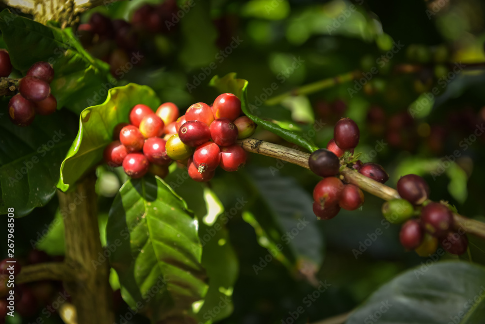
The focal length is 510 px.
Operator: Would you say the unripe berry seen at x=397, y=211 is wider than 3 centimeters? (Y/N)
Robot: N
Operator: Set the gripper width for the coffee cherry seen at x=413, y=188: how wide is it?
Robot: Somewhere near 1.5 centimeters.
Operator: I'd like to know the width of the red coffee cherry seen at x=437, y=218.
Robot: My estimate is 1.5 centimeters.
